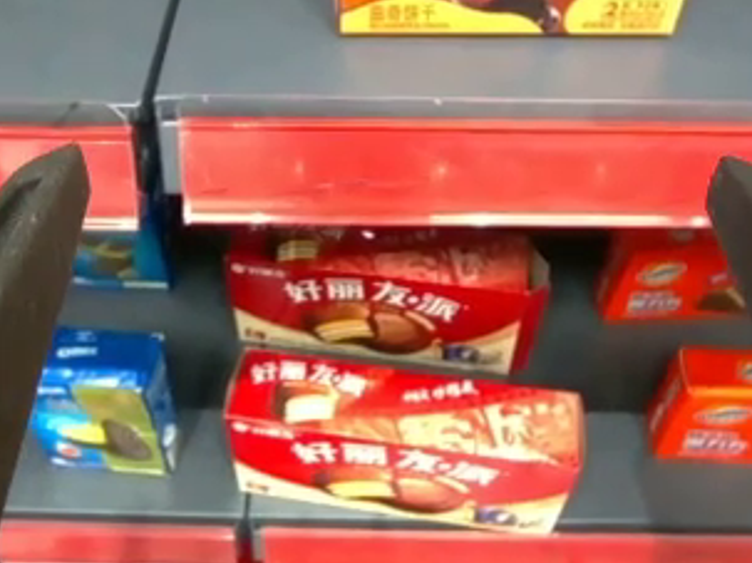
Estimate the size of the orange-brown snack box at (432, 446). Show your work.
True span ≈ 23.2 cm
Endpoints: (227, 418), (579, 466)
Span in the image = √((579 - 227)² + (466 - 418)²) = 355 px
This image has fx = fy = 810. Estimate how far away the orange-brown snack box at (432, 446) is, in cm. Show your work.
Distance = focal length · true span / span in the image = 810 · 23.2 / 355 = 52.9 cm
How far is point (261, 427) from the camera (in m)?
0.55
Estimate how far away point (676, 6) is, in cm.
31.4
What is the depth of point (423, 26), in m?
0.32
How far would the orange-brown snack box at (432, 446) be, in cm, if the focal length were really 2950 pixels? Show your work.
Distance = focal length · true span / span in the image = 2950 · 23.2 / 355 = 192.8 cm
